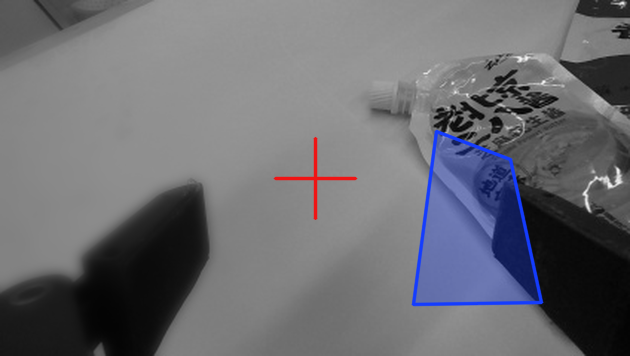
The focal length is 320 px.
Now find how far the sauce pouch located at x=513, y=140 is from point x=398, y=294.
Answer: about 9.5 centimetres
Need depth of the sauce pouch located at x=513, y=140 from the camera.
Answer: about 16.0 centimetres
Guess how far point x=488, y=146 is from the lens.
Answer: about 16.6 centimetres
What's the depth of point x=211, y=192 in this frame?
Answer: about 19.3 centimetres
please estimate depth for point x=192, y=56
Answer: about 27.7 centimetres
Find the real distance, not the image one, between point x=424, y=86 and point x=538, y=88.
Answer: about 6.1 centimetres
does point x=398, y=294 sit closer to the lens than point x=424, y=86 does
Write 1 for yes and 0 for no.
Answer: 1
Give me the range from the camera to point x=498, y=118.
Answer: about 17.5 centimetres
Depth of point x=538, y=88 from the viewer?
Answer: about 17.8 centimetres
